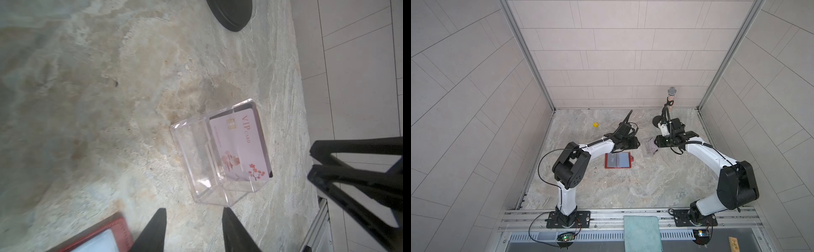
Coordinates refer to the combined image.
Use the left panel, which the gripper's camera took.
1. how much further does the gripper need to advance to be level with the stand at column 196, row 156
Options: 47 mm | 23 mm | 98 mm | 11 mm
98 mm
